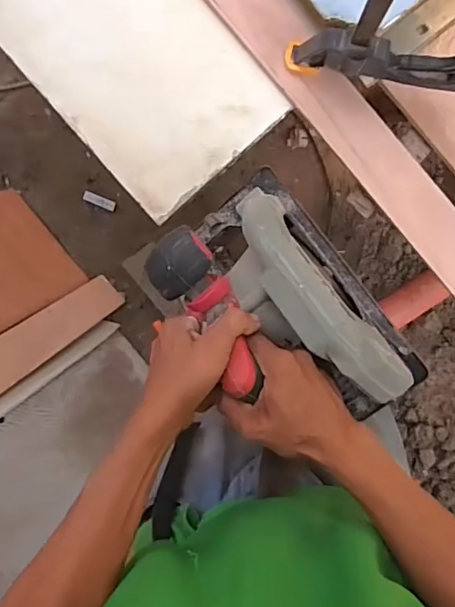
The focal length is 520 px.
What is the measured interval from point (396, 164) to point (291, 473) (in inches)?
14.54

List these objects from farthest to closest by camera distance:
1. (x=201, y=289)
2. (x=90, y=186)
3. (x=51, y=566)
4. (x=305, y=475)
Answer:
1. (x=90, y=186)
2. (x=305, y=475)
3. (x=201, y=289)
4. (x=51, y=566)

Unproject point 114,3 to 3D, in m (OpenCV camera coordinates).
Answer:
(-0.135, -0.364, 0.623)

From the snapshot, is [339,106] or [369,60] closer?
[369,60]

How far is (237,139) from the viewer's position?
2.073 feet

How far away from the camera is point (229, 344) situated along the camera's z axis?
0.430m

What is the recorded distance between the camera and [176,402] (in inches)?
16.20

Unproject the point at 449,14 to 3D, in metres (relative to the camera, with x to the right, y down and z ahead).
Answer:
(0.261, -0.339, 0.581)

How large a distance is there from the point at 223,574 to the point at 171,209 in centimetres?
43.6

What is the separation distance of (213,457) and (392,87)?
497 mm

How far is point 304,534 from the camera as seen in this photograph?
398 millimetres

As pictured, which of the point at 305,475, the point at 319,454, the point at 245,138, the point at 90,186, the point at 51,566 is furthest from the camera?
the point at 90,186

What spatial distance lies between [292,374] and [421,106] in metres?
0.394

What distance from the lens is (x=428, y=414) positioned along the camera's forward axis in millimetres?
1273

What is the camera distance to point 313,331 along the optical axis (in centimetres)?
44.1

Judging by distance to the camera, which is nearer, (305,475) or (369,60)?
(369,60)

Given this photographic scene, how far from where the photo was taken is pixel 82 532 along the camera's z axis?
37.8 cm

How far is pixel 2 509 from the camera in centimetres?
90.1

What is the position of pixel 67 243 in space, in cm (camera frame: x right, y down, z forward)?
(-39.9, -15.4, 133.2)

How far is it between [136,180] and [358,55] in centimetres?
30.7

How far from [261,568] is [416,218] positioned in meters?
0.422

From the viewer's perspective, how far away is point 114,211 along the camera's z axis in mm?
1297

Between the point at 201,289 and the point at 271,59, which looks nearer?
the point at 201,289
